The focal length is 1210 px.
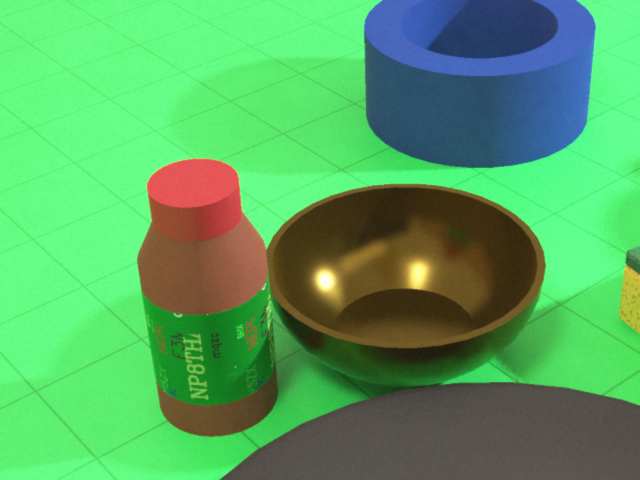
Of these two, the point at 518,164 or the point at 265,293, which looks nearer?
the point at 265,293

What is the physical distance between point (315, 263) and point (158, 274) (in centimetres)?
9.8

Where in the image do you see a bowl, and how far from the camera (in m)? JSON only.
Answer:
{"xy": [405, 281], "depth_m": 0.488}

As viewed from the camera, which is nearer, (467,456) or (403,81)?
(467,456)

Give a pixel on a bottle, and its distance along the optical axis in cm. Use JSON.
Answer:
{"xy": [207, 301], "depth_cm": 39.4}

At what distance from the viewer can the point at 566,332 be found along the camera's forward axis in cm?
46.6

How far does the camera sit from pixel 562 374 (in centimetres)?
44.7

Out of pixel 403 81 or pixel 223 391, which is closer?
pixel 223 391

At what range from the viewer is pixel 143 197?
560 millimetres

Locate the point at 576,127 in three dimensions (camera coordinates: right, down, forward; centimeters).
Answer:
(12.3, -5.4, 58.1)

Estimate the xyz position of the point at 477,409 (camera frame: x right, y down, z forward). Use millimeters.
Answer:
(52, 56, 404)

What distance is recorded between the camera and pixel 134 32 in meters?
0.708

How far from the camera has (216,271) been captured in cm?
39.1

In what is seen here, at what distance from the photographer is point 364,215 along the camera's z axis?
1.600ft

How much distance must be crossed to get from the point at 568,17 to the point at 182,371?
11.23 inches

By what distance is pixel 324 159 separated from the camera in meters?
0.580

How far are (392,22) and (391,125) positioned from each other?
0.052m

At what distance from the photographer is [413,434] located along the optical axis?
1.311ft

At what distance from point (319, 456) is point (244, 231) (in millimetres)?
77
